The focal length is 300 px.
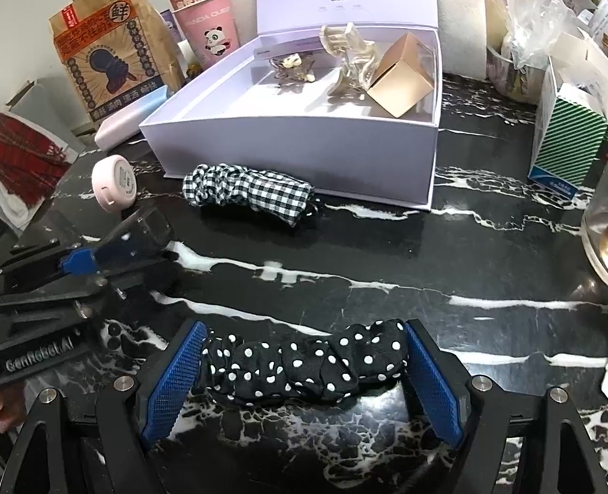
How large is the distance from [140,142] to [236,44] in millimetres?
203

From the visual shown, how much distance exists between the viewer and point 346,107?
0.250 meters

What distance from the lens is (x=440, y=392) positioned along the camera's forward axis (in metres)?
0.071

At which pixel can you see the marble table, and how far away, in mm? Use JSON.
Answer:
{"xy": [453, 251], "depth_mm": 149}

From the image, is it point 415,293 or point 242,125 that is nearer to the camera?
point 415,293

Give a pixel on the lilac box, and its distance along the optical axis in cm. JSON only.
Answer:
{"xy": [298, 144], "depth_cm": 16.6}

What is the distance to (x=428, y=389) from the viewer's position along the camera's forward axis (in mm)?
79

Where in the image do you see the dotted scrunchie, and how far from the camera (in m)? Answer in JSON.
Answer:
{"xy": [305, 367], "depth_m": 0.097}

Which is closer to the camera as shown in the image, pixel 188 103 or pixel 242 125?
pixel 242 125

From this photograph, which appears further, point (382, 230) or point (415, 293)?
point (382, 230)

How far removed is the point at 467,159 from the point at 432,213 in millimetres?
66

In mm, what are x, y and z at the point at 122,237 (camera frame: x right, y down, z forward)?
(-111, -5, 156)

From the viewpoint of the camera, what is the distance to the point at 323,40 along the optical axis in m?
0.190

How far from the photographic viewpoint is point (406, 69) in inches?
7.26

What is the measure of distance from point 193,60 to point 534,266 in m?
0.578

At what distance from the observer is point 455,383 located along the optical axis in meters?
0.070

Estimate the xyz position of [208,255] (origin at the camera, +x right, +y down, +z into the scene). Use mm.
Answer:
(-61, 6, 182)

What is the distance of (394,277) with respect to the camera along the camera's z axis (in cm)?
14.8

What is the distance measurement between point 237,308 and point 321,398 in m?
0.077

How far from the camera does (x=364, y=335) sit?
0.103 metres
